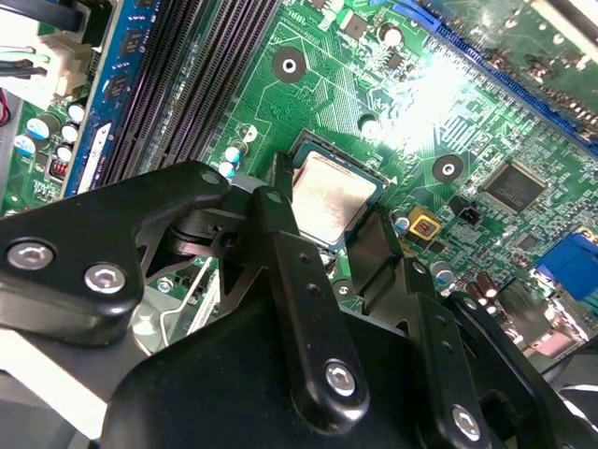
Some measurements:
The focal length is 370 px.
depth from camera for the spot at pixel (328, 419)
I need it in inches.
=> 2.3 inches
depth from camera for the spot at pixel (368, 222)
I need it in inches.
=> 6.1 inches
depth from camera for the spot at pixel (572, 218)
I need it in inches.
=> 6.3 inches
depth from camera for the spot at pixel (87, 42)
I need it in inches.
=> 4.4 inches
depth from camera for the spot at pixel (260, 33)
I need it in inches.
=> 4.9 inches
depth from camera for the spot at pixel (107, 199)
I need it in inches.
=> 3.2 inches
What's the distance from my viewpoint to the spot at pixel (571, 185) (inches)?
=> 6.0 inches
